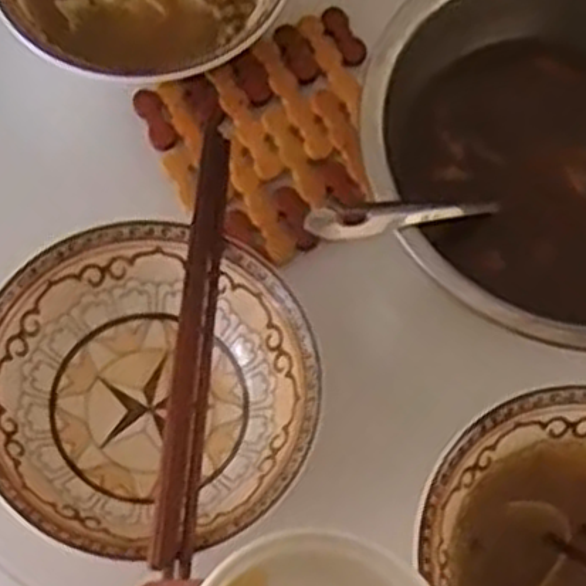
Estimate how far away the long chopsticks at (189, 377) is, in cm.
50.5
